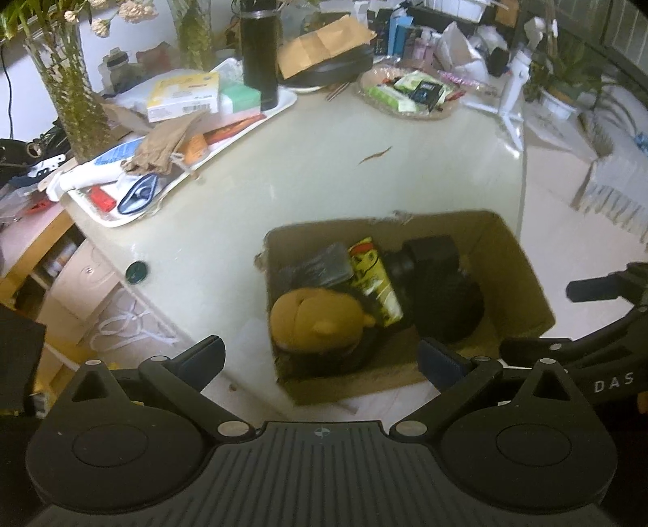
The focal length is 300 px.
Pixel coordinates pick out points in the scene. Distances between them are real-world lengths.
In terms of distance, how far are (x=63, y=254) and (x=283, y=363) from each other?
0.746 m

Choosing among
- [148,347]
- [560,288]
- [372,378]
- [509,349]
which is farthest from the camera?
[560,288]

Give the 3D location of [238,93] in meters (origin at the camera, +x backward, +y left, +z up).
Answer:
(-0.432, 0.140, 0.299)

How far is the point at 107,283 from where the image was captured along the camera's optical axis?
67.8 centimetres

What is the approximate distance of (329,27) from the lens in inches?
19.58

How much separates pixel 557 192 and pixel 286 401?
1524mm

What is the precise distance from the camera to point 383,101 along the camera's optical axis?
0.505 m

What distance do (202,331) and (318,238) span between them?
0.471 feet

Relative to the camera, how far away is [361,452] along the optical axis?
5.3cm

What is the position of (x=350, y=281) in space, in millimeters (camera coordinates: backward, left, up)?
(-254, -25, -10)

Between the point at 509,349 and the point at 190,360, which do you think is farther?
the point at 509,349

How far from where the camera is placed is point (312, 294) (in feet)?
0.614

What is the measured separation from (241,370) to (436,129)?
0.522 m

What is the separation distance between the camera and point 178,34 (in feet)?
1.252

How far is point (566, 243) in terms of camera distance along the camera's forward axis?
0.971 meters

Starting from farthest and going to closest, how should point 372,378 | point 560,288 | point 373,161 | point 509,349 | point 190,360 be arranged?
1. point 560,288
2. point 373,161
3. point 372,378
4. point 509,349
5. point 190,360

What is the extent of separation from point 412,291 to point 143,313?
748mm

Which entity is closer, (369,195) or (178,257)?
(178,257)

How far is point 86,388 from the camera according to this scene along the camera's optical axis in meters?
0.065

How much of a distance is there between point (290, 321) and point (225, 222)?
0.217 meters

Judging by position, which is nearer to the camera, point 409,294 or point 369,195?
point 409,294

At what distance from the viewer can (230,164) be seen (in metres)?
0.413

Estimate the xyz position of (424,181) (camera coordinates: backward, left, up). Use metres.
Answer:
(-0.408, -0.150, 0.128)
